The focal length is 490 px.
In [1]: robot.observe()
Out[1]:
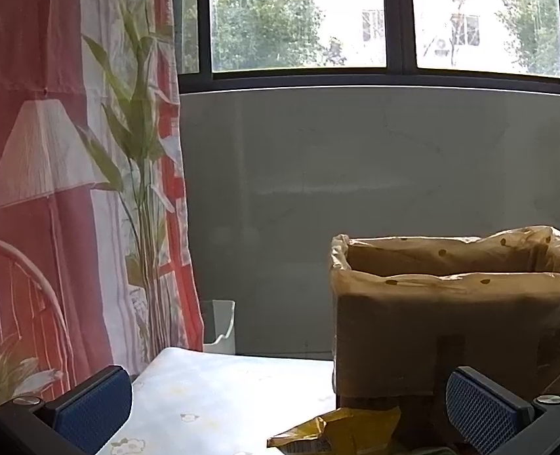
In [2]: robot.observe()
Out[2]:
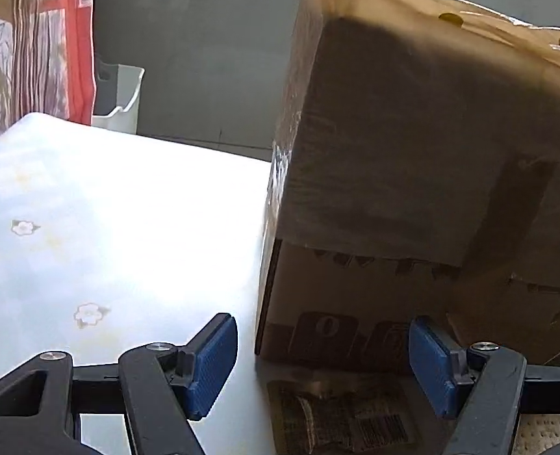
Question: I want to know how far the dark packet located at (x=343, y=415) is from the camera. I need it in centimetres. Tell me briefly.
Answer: Roughly 27.0cm.

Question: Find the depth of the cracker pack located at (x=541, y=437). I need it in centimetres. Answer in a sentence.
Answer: The camera is 24.8cm from the cracker pack located at (x=541, y=437).

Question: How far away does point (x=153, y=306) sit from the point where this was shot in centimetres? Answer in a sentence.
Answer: Its depth is about 32.3cm.

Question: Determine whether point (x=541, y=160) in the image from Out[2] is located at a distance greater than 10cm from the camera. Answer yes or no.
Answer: yes

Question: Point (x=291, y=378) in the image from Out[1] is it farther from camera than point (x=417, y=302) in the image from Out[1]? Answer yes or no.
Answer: yes

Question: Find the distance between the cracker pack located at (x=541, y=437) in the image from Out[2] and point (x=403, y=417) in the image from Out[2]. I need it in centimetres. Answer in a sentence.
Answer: The distance is about 9.0cm.

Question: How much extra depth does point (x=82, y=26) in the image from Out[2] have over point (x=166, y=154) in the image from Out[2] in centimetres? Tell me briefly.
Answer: 17.4cm.

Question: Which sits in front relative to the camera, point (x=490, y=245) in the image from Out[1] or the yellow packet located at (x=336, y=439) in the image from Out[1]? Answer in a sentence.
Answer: It looks like the yellow packet located at (x=336, y=439) in the image from Out[1] is nearer.

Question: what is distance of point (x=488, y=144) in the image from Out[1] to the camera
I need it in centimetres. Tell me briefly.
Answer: Roughly 164.1cm.

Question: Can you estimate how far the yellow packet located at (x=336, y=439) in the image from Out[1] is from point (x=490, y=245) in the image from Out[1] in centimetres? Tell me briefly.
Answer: Estimated: 34.3cm.

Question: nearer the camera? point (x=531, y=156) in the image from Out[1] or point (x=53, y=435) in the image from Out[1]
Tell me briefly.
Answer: Point (x=53, y=435) in the image from Out[1], I think.

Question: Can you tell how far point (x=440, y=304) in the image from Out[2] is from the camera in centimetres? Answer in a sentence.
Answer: I'd estimate 26.4cm.

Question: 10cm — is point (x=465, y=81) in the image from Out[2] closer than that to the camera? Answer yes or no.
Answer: no

